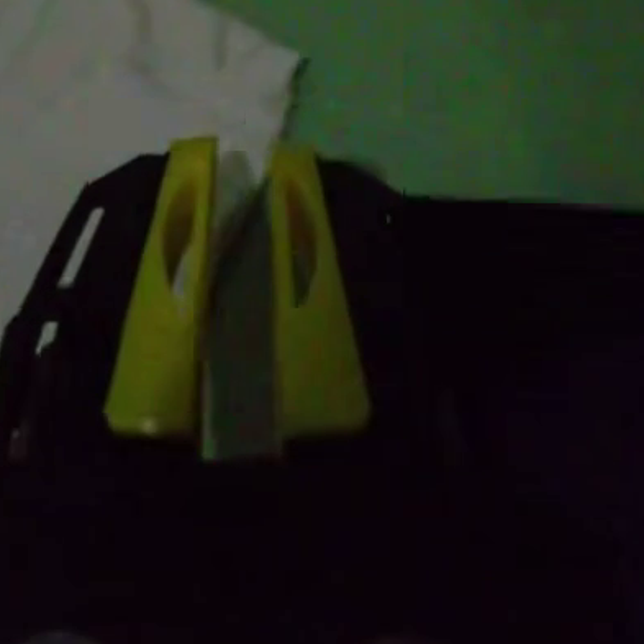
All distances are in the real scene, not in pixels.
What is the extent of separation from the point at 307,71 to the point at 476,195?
125 mm

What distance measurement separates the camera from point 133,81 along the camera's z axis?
0.771 ft

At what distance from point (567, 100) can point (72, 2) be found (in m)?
0.349

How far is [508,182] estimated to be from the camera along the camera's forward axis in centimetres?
25.7

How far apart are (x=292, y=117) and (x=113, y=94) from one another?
0.370 feet

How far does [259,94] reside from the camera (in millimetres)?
239

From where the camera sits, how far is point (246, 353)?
0.247m

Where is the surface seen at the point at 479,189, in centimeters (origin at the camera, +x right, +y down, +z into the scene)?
(9.3, -7.2, 25.5)

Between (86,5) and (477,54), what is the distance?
0.270 m

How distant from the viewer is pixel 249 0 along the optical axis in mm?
240

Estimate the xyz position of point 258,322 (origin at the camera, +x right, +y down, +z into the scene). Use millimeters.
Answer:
(-33, 0, 245)

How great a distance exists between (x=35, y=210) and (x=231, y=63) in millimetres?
151

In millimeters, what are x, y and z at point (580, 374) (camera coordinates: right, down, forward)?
(118, 31, 202)

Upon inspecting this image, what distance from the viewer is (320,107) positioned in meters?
0.247

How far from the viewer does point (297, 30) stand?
24.4 centimetres

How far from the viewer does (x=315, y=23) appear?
0.245 meters

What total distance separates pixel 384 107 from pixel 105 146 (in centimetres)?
17.0

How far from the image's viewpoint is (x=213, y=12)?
238 millimetres
